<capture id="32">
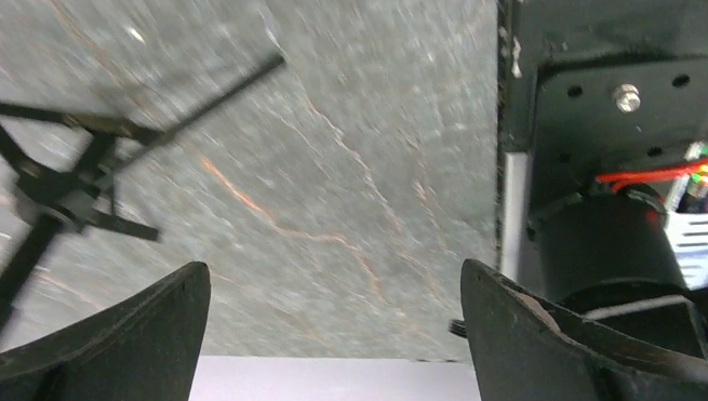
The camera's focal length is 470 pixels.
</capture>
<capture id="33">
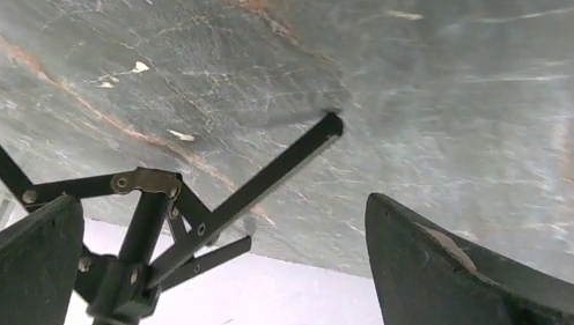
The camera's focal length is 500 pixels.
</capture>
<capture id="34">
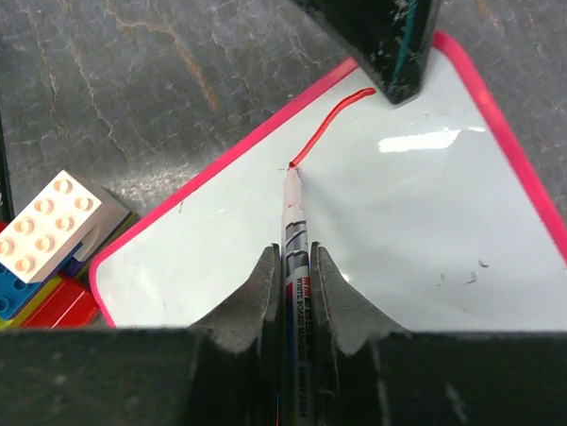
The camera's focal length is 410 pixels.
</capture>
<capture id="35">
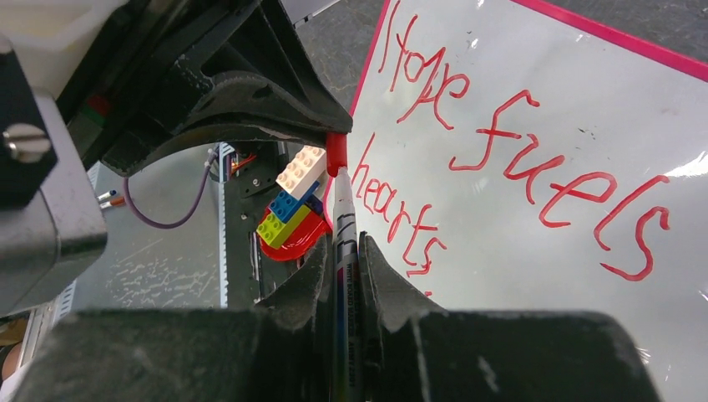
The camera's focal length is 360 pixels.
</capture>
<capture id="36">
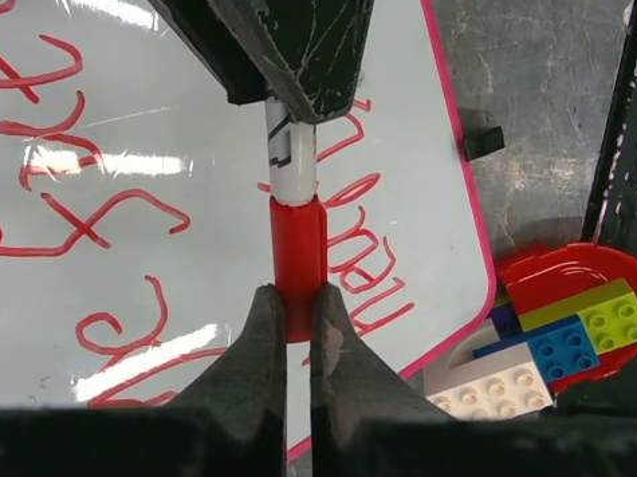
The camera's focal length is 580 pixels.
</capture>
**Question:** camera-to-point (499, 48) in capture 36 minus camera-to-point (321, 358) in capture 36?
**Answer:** Roughly 23.2 cm.

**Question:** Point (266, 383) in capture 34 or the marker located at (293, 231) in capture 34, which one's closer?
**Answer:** Going with point (266, 383) in capture 34.

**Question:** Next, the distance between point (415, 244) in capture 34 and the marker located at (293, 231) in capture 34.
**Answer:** Estimated: 5.2 cm.

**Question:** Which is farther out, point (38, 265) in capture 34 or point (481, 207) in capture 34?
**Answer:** It would be point (38, 265) in capture 34.

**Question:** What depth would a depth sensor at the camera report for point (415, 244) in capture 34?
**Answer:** It's about 16.6 cm away.

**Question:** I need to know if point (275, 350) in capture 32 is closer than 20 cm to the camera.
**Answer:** no

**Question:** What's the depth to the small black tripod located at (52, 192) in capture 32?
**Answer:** I'd estimate 20.2 cm.

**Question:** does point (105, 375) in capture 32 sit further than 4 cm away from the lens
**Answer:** yes

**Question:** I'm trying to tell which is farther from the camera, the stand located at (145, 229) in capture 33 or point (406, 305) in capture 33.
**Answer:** The stand located at (145, 229) in capture 33 lies farther out.

